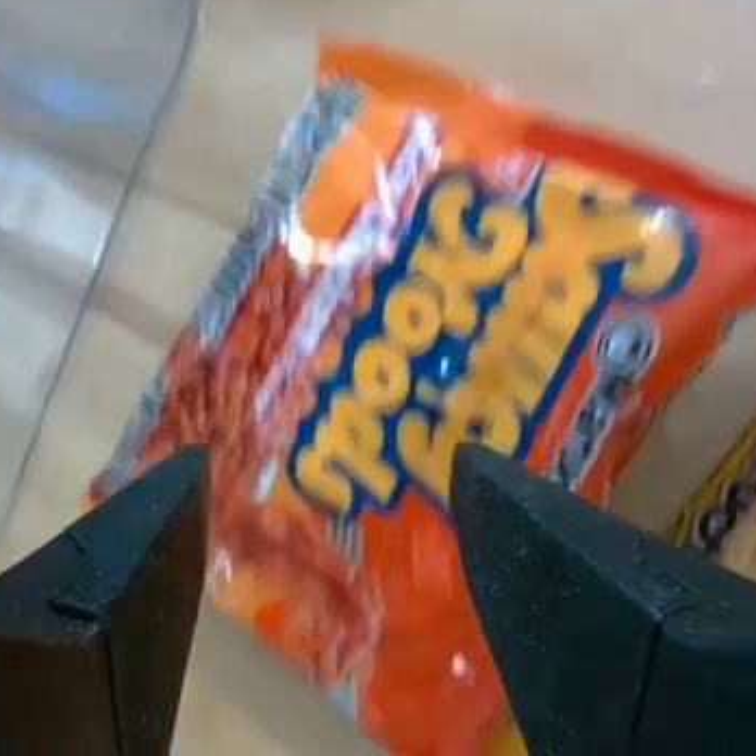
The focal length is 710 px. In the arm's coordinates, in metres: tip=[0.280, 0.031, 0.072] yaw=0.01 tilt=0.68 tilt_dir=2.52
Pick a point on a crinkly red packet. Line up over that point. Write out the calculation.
Crinkly red packet: pixel (407, 565)
Where the gripper would land: (438, 459)
Gap right in the image ≈ -0.006 m
Gap up in the image ≈ -0.022 m
Image right, in the arm's axes = (cos(yaw), sin(yaw)) = (cos(0.01), sin(0.01)) = (1.000, 0.010)
Image up, in the arm's axes = (-sin(yaw), cos(yaw)) = (-0.010, 1.000)
Move = gap right * image right + gap up * image up = -0.006 * (1.000, 0.010) + (-0.022) * (-0.010, 1.000) = (-0.006, -0.022) m
Goal = tip + move = (0.280, 0.031) + (-0.006, -0.022) = (0.274, 0.009) m
Length of the move = sqrt((-0.006)^2 + (-0.022)^2) = 0.023 m
Lined up already (within 0.02 m)? 0.023 >= 0.02, so no
